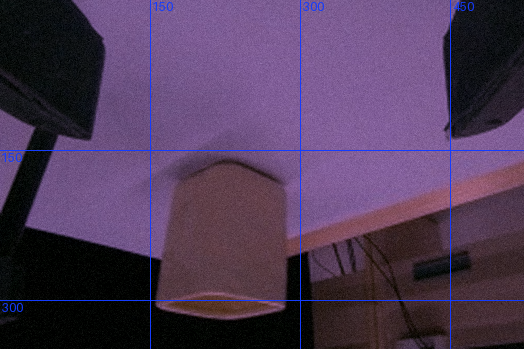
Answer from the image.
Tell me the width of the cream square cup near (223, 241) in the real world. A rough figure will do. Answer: 10 cm wide.
